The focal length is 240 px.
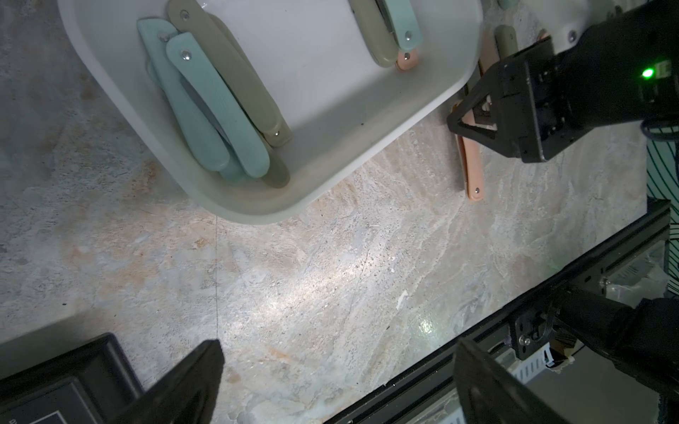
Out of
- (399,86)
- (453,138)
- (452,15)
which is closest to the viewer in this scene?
(452,15)

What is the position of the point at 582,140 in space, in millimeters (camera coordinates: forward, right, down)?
(333, 347, -101)

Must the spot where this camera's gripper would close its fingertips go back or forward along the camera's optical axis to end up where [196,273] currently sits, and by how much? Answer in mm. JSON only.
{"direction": "forward", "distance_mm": 103}

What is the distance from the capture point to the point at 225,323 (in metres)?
0.211

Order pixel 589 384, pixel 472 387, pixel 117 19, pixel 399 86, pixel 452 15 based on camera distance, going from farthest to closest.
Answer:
pixel 589 384
pixel 399 86
pixel 452 15
pixel 117 19
pixel 472 387

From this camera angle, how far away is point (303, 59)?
20.4 centimetres

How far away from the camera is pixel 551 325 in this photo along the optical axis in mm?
337

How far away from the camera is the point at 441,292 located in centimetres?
28.6

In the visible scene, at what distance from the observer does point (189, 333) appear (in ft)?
0.662

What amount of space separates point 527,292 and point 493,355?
0.318 ft

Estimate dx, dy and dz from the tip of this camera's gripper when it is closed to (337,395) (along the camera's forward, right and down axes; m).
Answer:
(0.161, 0.003, 0.130)

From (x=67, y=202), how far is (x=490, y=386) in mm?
260

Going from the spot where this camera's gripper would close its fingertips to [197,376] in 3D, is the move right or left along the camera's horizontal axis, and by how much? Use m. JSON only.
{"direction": "left", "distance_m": 0.046}

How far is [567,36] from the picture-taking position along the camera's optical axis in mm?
148

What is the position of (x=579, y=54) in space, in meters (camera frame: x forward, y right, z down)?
(0.145, 0.149, -0.093)

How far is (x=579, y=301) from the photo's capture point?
0.325 m

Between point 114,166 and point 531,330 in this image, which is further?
point 531,330

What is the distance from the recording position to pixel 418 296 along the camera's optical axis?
0.904 ft

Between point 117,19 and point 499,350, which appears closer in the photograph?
point 117,19

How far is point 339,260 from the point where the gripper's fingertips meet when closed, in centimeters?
14.4

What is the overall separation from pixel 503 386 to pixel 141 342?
24.3 centimetres

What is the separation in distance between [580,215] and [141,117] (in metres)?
0.521

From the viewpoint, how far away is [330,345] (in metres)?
0.247

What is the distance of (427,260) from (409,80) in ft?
0.588

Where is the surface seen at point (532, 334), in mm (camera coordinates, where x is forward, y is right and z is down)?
(328, 272, 153)

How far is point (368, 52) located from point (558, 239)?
36.2 centimetres

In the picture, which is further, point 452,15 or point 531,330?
point 531,330
